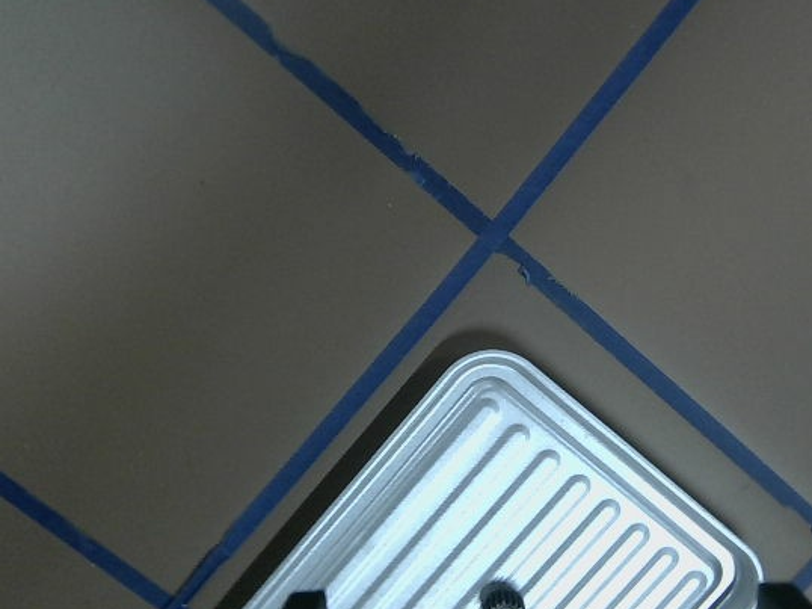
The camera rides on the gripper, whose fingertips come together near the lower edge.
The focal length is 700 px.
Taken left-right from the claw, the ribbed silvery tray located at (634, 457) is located 5.9 centimetres right.
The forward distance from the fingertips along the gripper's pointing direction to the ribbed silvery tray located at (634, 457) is 17.6 centimetres.
